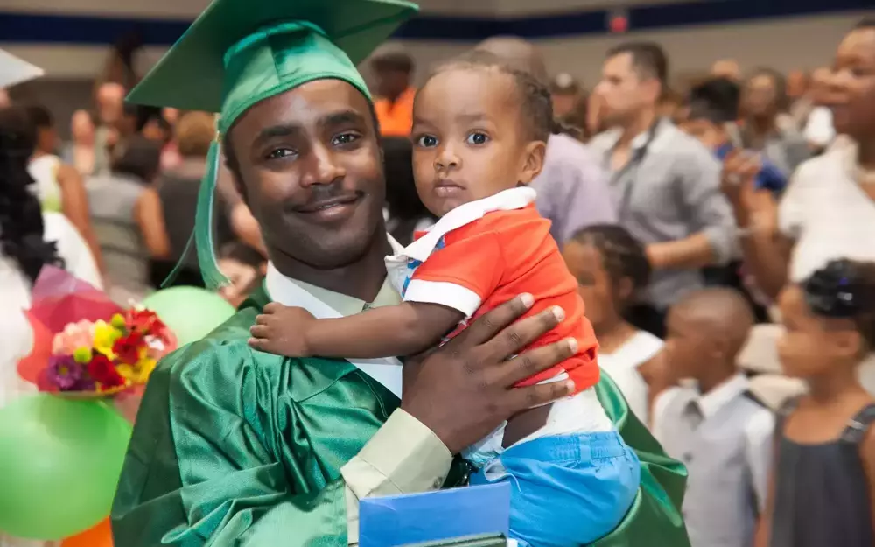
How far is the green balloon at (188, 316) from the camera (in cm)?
276.4
